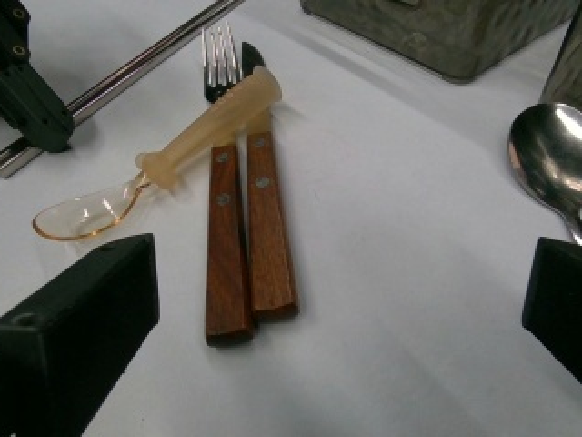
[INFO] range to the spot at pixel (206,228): 171 mm
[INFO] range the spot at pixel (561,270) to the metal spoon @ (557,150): 104 mm
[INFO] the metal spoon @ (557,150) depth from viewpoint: 160 mm
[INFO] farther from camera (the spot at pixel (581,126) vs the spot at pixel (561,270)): the spot at pixel (581,126)
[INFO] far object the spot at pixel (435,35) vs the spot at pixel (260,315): the spot at pixel (435,35)
